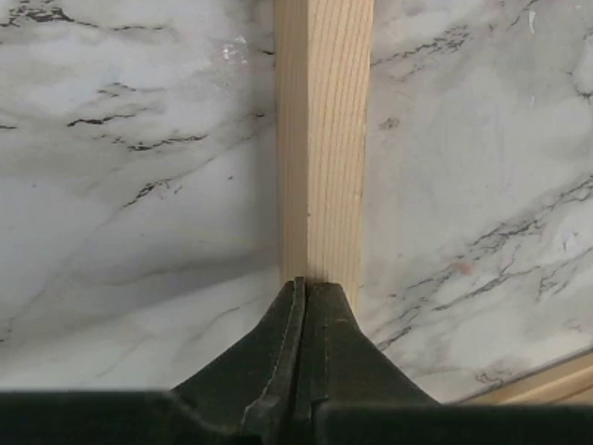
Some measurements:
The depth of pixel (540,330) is 9.3 inches.
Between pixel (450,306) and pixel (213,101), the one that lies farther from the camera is pixel (450,306).
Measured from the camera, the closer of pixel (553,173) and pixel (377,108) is pixel (377,108).
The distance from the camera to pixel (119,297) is 6.0 inches.
